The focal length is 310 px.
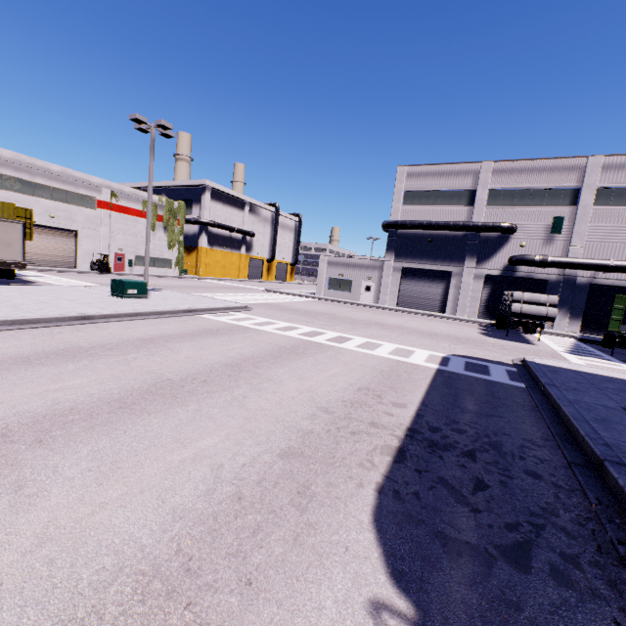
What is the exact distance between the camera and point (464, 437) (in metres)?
6.05

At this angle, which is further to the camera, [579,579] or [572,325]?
[572,325]

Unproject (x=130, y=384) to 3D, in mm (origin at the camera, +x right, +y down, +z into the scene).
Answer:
(-3929, 1549, 6742)

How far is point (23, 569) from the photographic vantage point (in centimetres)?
270

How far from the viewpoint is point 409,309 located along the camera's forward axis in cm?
3300

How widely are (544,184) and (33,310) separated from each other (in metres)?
36.9

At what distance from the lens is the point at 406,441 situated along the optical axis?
5.65 metres

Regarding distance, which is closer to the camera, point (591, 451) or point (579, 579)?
point (579, 579)

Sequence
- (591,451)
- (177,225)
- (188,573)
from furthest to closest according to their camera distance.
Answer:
1. (177,225)
2. (591,451)
3. (188,573)

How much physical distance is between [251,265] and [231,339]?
184ft

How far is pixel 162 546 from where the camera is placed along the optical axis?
121 inches

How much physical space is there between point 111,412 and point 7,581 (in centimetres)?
312

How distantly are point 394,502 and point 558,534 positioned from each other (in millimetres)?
1957

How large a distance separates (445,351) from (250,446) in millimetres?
11647

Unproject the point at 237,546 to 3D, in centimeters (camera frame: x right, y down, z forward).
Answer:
(-76, 235, 315)

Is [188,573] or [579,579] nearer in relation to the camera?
[188,573]

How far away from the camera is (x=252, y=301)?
25859 millimetres

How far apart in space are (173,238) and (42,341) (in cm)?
4236

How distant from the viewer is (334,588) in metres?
2.84

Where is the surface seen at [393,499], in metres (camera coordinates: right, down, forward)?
(1.06, 2.44, 4.10)

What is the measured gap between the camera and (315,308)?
85.5 feet

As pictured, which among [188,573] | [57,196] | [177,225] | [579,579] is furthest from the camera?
[177,225]

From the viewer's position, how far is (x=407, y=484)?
14.5 ft
